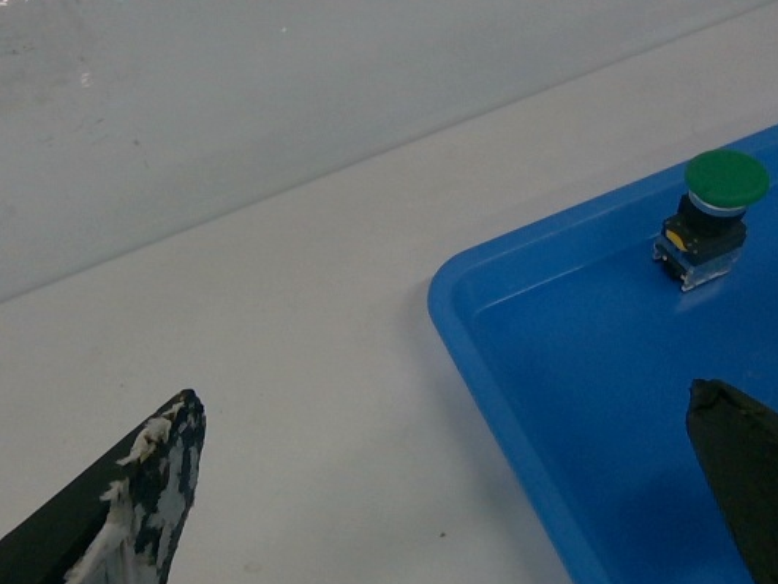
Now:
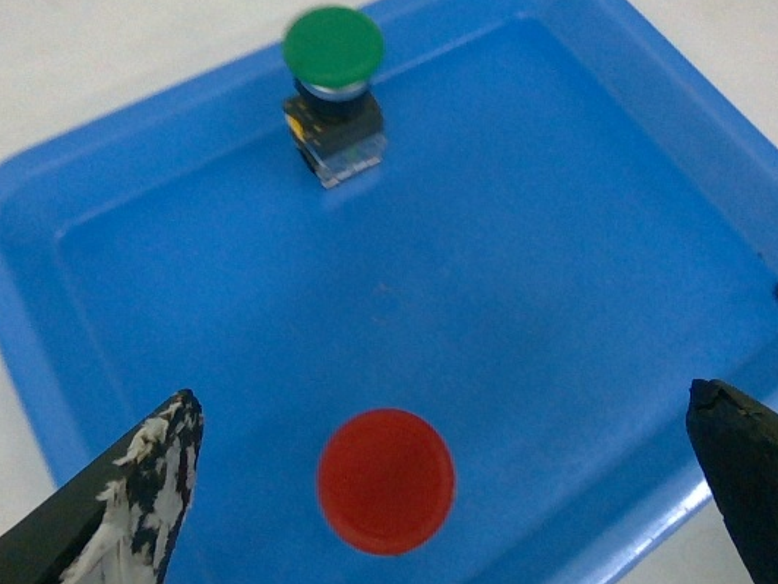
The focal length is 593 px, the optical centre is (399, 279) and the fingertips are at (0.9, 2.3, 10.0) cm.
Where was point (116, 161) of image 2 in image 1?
[521, 263]
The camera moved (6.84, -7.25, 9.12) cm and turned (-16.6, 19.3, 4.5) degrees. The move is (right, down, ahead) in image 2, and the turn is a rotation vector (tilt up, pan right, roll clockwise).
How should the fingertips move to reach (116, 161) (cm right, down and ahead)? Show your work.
Match in image 1: (521, 263)
Lens distortion: small
With the camera's turn undone = (521, 263) rotated by (16.6, -19.3, -4.5) degrees = (310, 82)
Disparity in x = 310 - 116 = 194 px
Pixels from centre = 310 - 399 = -89 px
Depth = (focal length * move right - pixels from centre * move ahead) / disparity = (593 * 6.84 - (-89) * 9.12) / 194 = (4056.12 - (-811.68)) / 194 = 4867.8 / 194 = 25.1 cm
Right of the camera = (x - centre x) * depth / focal length = (116 - 399) * 25.1 / 593 = -12.0 cm
Down from the camera = (y - centre y) * depth / focal length = (161 - 279) * 25.1 / 593 = -5.0 cm
From the fingertips = (right, down, depth) - fingertips = (-12.0, -5.0, 25.1) - (0.9, 2.3, 10.0) = (-12.9, -7.3, 15.1) cm
Between the fingers? no
